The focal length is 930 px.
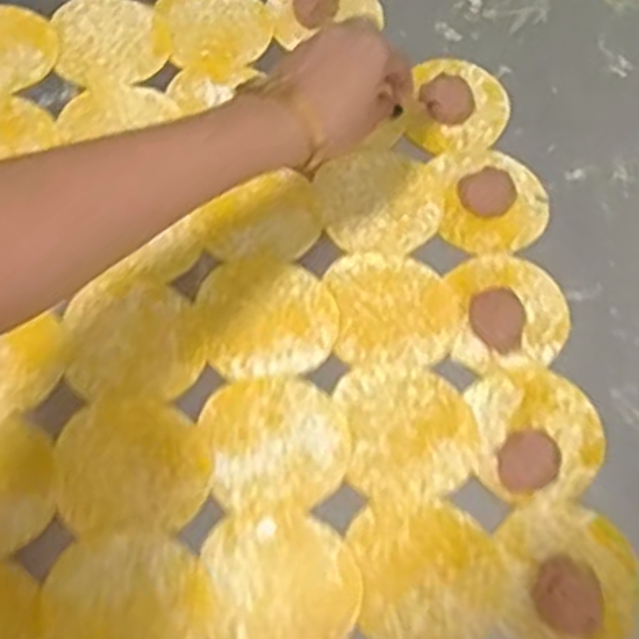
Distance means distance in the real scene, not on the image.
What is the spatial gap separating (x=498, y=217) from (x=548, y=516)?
19.1 centimetres

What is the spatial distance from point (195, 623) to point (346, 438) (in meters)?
0.128

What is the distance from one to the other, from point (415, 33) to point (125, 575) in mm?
422

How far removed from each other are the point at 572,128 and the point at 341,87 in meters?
0.251

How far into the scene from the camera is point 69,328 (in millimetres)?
563

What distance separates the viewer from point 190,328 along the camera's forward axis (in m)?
0.575

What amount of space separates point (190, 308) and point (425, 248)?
16.0 centimetres

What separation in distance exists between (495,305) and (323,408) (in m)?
0.128

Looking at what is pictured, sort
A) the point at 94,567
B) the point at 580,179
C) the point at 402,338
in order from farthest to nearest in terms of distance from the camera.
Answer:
1. the point at 580,179
2. the point at 402,338
3. the point at 94,567

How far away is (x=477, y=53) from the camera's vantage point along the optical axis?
68.4 cm

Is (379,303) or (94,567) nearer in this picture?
(94,567)

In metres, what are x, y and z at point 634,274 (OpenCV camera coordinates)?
(0.207, -0.032, 0.630)

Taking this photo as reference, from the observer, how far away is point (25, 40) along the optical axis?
0.627 meters

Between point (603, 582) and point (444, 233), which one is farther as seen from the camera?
point (444, 233)

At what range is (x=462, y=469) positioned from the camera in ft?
1.865

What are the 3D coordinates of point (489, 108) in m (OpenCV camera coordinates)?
(0.122, -0.153, 0.665)

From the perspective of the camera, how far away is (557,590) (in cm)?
54.2

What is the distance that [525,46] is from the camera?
0.691 meters

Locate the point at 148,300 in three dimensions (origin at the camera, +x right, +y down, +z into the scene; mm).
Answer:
(-106, -13, 576)

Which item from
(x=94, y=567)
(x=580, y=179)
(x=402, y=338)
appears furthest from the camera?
(x=580, y=179)

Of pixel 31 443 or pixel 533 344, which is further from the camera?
pixel 533 344

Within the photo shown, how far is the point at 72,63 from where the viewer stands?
2.059 ft

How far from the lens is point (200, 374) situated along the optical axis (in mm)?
567
